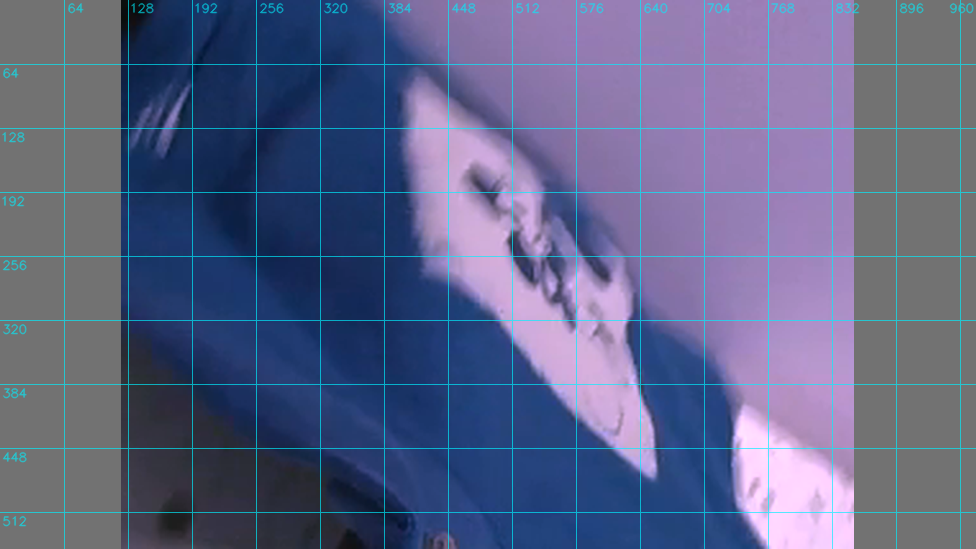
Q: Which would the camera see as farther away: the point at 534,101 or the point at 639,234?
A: point at 639,234
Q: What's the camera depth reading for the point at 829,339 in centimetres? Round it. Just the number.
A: 82
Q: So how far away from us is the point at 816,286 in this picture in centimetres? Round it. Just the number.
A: 76
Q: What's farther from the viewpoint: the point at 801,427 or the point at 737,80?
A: point at 801,427
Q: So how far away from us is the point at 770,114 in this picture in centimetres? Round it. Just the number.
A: 62
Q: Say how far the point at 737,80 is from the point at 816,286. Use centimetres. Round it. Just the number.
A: 23
